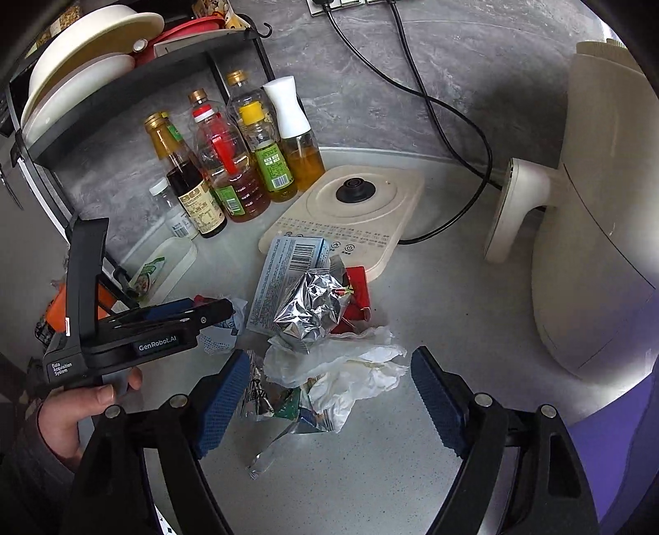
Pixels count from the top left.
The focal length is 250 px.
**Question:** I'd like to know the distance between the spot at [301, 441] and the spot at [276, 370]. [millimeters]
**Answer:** approx. 81 mm

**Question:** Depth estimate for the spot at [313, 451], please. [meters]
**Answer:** approx. 0.177 m

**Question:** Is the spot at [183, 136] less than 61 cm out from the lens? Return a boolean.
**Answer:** true

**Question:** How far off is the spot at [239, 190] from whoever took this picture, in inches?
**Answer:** approx. 14.9 in

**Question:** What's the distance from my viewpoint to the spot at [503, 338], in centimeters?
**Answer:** approx. 19.3 cm

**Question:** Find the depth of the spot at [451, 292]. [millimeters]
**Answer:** approx. 240 mm

